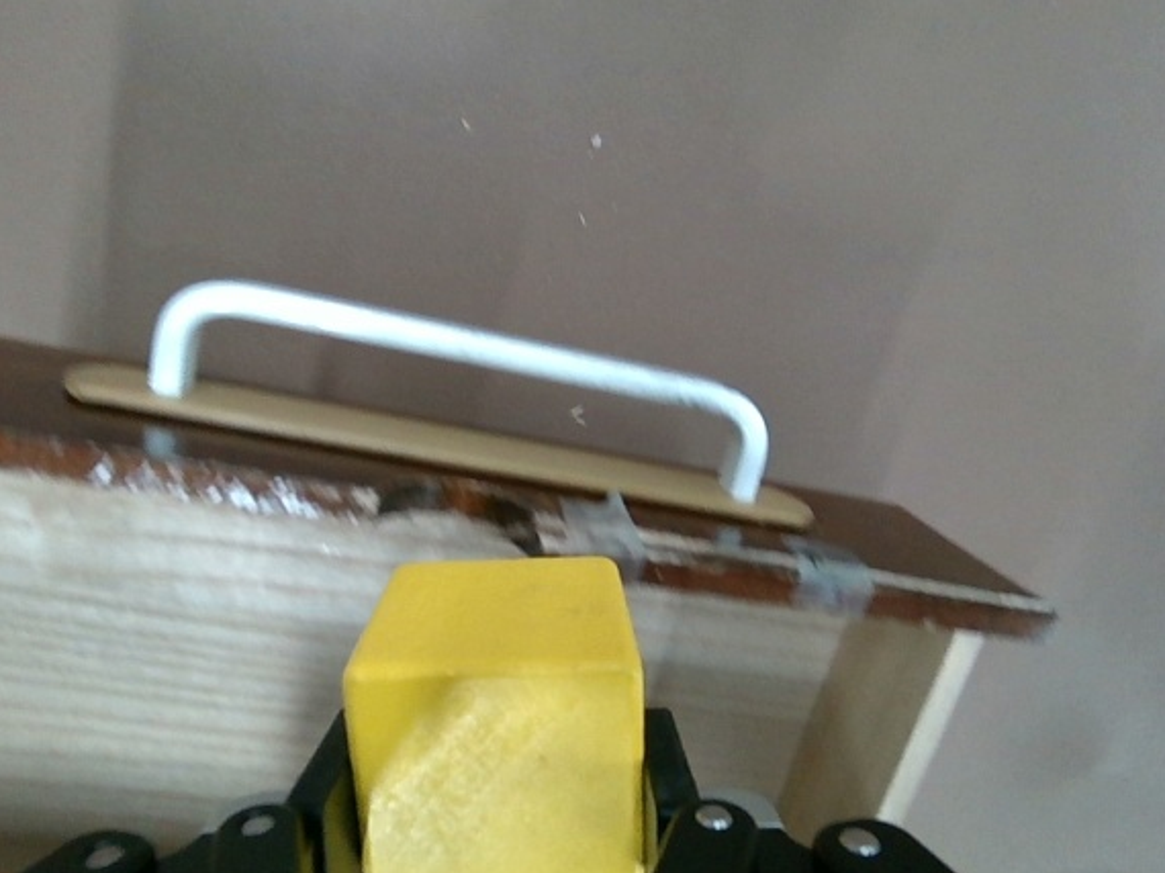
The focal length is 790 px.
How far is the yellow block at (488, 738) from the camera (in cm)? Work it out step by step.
Actual span ~ 5.1 cm
Endpoints: (347, 744), (645, 732)
Span in the image = sqrt((645 - 347)**2 + (744 - 732)**2) = 298 px
Distance from the camera = focal length * actual span / span in the image = 790 * 5.1 / 298 = 13.5 cm
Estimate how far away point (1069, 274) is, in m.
0.379
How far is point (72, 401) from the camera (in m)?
0.184
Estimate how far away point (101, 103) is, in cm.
30.3
